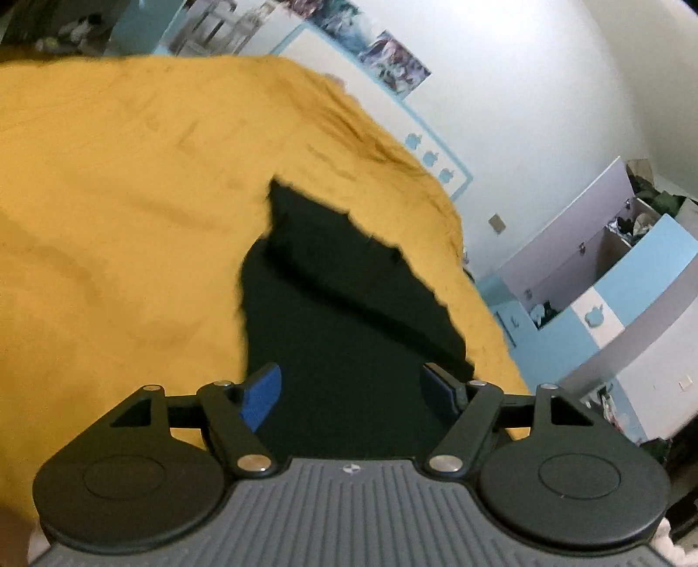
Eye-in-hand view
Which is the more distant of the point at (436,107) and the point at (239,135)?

The point at (436,107), I'd say.

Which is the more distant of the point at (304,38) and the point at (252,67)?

The point at (304,38), I'd say.

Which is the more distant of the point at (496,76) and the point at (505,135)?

The point at (505,135), I'd say.

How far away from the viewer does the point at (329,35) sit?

The point at (329,35) sits about 1.36 meters away.

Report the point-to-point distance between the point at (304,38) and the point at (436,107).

~0.85 meters

